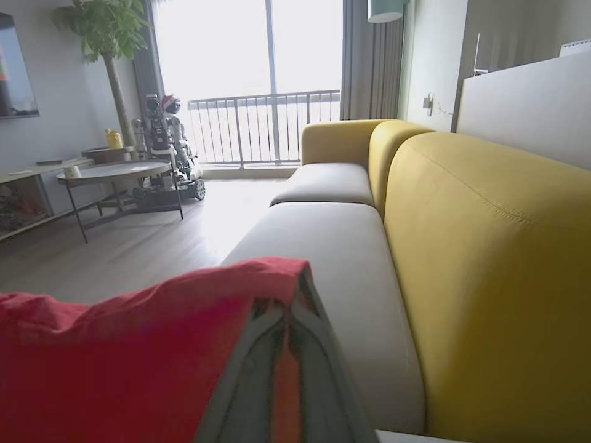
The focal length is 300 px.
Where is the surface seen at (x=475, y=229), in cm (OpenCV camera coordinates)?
(26.9, 1.2, 46.4)

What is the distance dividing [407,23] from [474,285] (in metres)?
2.967

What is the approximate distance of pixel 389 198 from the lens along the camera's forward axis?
1.280m

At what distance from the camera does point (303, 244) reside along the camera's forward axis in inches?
40.42

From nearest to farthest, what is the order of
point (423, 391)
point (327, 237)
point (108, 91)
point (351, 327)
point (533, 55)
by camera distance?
point (423, 391), point (351, 327), point (327, 237), point (533, 55), point (108, 91)

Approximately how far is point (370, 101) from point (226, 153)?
1.731m

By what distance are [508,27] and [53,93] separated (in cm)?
312.3

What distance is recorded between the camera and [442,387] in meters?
0.518

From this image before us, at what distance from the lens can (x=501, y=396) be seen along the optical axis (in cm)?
44.2

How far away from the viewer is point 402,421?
0.534m

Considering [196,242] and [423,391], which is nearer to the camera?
[423,391]

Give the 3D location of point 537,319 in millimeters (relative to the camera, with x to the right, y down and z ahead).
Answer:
(308, 124, 393)

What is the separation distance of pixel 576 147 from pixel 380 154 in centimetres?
95.3

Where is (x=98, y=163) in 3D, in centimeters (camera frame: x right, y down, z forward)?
(-167.5, -49.6, 250.2)

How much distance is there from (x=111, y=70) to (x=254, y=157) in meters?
1.662

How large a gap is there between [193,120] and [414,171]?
128.85 inches

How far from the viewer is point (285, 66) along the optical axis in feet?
10.671

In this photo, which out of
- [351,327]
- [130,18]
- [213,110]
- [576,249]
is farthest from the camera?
[213,110]

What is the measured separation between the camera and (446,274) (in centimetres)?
52.9

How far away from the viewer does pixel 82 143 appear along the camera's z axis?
2.670 m

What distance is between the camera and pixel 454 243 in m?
0.522

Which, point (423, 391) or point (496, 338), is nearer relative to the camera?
point (496, 338)

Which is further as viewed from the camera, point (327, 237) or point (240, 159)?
point (240, 159)
